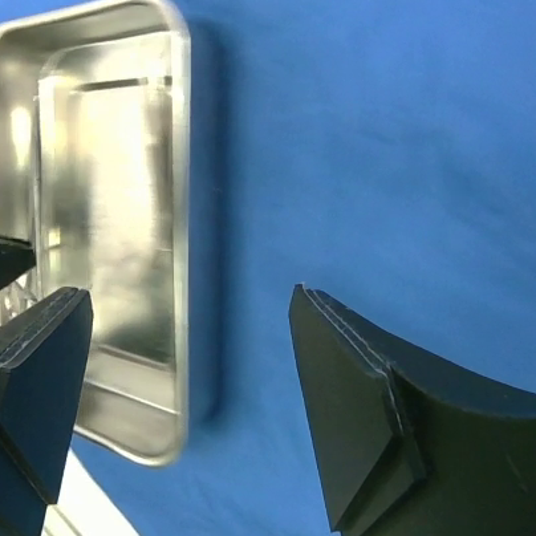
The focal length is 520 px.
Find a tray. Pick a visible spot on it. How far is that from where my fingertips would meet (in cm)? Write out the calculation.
Where the fingertips would meet: at (180, 292), depth ~ 14.9 cm
Tray: at (82, 88), depth ~ 33.0 cm
Ahead = object depth - fingertip depth = 33.0 - 14.9 = 18.1 cm
Right of the fingertips ~ -6.5 cm
Down from the fingertips ~ -10.6 cm
Total distance = sqrt(ahead**2 + right**2 + down**2) = sqrt(18.1**2 + (-6.5)**2 + (-10.6)**2) = 22.0 cm
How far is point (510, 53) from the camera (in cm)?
19.2
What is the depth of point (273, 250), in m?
0.26
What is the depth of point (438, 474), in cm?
6.2
